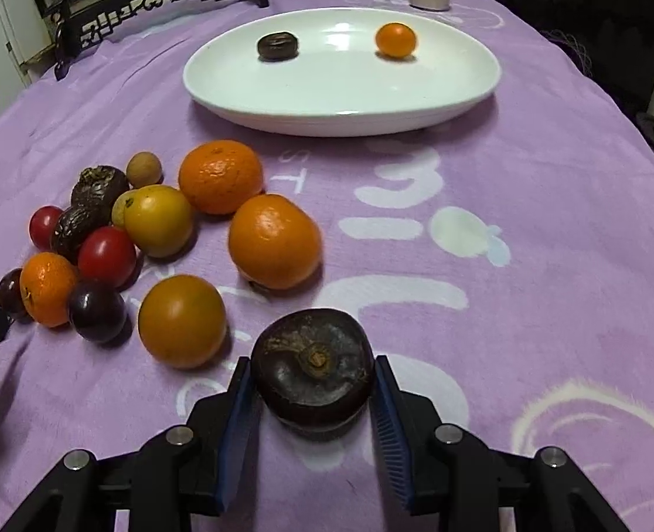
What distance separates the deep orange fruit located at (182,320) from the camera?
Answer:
0.120 metres
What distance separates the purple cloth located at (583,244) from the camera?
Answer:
0.160 metres
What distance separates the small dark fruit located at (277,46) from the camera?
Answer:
0.285 metres
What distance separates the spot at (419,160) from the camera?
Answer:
0.205 metres
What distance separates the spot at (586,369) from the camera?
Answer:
0.120 metres
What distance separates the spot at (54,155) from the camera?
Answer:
0.246 metres
